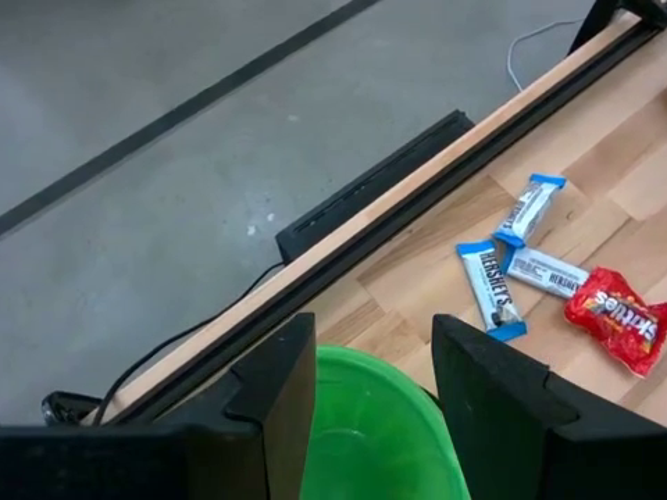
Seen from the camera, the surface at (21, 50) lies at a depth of 1824 mm.
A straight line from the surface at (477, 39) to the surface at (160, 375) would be 1640 mm long.
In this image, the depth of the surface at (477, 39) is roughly 1615 mm.
